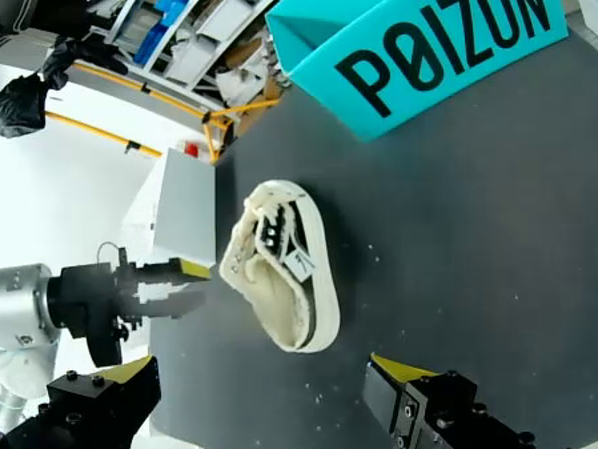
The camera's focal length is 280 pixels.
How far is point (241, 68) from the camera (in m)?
1.89
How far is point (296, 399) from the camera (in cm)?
33.7
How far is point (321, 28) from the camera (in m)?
0.39
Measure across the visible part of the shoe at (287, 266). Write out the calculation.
True size ≈ 13.1 cm
Endpoints: (224, 279), (327, 259)
Apparent size = sqrt((327 - 224)^2 + (279 - 259)^2) = 105 px
